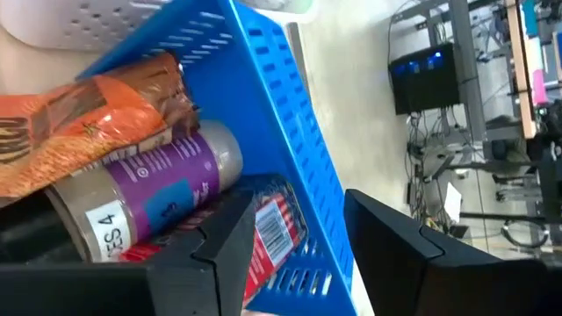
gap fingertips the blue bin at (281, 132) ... 29 mm
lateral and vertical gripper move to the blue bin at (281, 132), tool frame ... 10 mm to the left; 25 mm up
